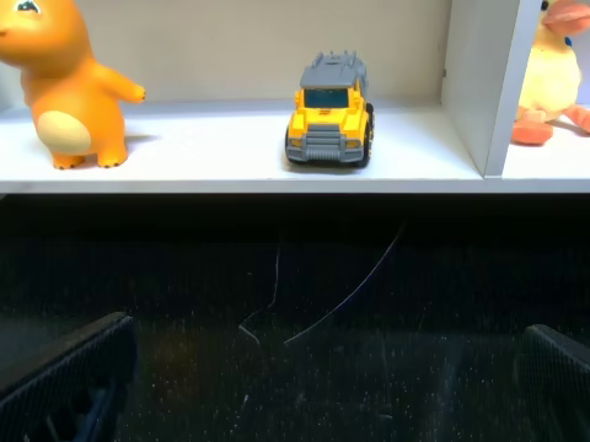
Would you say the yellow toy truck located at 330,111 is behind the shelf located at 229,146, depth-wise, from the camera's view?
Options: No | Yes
No
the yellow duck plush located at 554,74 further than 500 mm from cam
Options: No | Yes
No
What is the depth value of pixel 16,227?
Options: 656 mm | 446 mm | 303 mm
446 mm
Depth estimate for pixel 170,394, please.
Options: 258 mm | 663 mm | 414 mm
258 mm
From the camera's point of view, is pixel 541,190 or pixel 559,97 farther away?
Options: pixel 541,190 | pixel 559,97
pixel 559,97
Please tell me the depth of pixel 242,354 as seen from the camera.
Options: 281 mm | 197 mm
281 mm
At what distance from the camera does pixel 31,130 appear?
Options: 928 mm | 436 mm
436 mm
